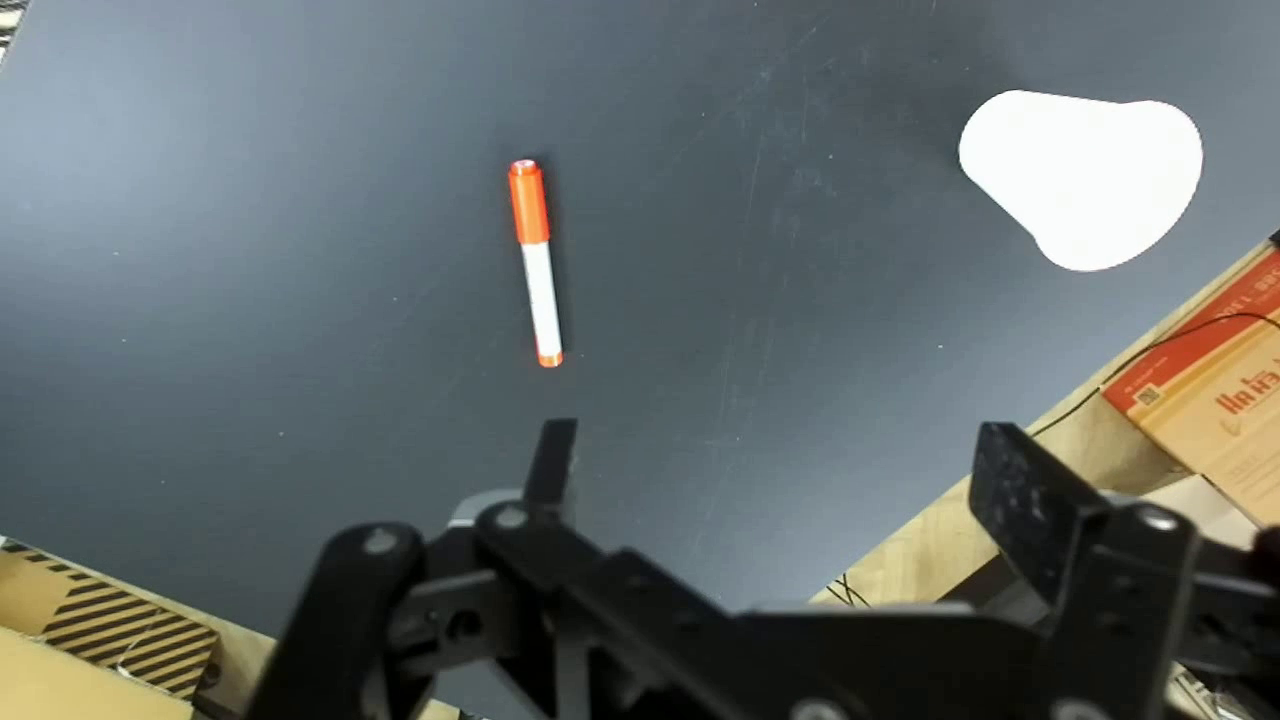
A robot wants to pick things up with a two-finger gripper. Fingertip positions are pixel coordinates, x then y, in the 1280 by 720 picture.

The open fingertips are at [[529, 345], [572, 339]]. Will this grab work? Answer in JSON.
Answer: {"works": false, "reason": "off_balance"}

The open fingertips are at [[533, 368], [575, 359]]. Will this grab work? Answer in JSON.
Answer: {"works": false, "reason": "slips"}

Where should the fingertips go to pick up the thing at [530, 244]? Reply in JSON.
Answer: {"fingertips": [[511, 268], [566, 261]]}

